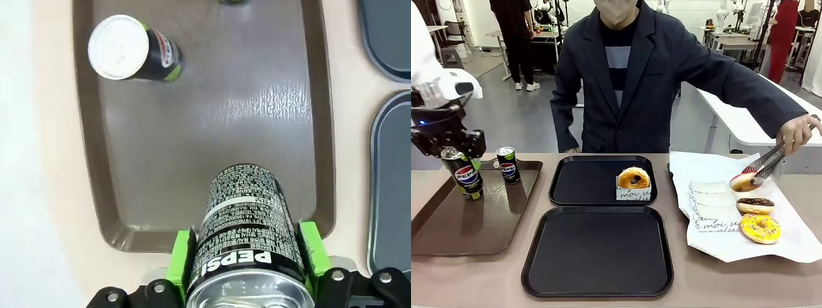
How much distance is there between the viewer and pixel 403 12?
292 millimetres

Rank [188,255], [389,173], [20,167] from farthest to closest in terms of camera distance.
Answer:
[20,167] → [389,173] → [188,255]

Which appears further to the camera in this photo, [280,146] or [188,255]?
[280,146]

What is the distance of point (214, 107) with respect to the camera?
347 mm

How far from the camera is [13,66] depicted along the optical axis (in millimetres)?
377

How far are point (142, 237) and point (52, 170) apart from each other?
15.8 cm

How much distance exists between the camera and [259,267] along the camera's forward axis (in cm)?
9.6

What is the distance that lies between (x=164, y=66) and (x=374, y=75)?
23.6 cm

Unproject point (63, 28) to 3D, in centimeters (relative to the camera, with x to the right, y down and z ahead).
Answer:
(-18.8, -16.2, 35.6)

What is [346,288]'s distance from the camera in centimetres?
8.4

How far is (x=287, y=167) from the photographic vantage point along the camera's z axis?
34.9 cm

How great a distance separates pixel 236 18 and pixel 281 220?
263mm

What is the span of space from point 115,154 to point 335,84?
27.6 cm

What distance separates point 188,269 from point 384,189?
1.042ft

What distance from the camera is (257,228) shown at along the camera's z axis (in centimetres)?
11.8

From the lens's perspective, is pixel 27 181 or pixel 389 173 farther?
pixel 27 181

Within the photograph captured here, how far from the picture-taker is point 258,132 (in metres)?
0.346

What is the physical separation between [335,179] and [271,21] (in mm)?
191

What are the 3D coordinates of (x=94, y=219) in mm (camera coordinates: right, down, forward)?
(-154, 89, 403)

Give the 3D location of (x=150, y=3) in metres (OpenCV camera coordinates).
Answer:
(-0.067, -0.176, 0.332)

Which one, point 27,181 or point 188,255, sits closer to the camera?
point 188,255

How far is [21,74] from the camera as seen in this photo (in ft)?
1.239

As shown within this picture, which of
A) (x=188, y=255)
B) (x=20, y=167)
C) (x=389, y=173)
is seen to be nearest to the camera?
(x=188, y=255)
